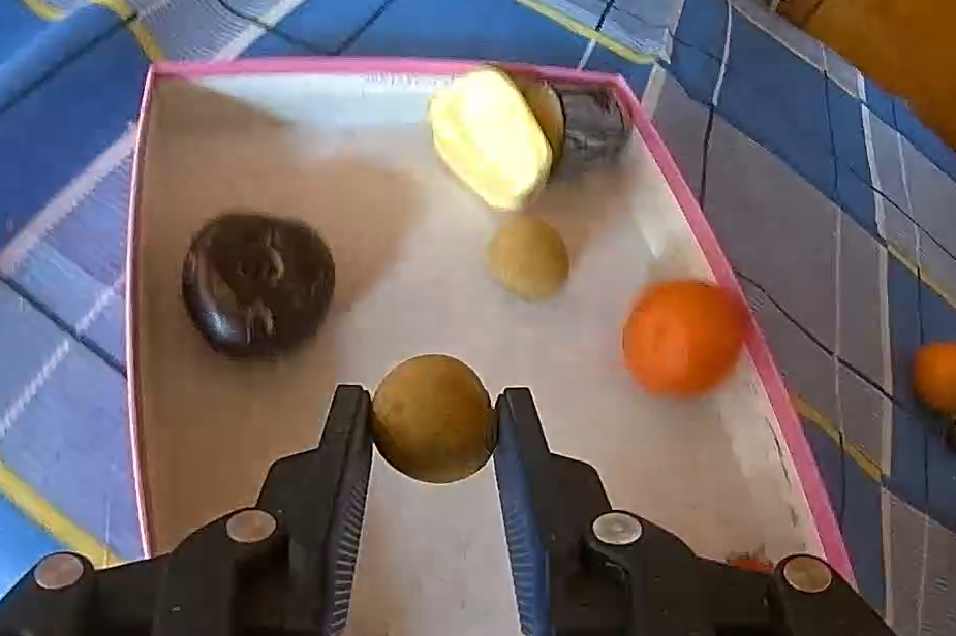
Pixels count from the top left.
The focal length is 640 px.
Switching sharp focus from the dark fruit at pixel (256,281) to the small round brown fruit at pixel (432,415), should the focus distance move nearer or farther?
nearer
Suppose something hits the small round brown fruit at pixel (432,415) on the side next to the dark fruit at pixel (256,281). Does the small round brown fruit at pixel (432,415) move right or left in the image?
right
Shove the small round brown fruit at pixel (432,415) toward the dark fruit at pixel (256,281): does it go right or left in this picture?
left
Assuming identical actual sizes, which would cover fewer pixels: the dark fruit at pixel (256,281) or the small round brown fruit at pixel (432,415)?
the dark fruit
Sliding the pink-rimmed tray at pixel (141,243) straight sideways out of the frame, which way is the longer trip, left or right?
right
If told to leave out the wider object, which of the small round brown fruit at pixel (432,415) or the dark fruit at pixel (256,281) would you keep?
the small round brown fruit
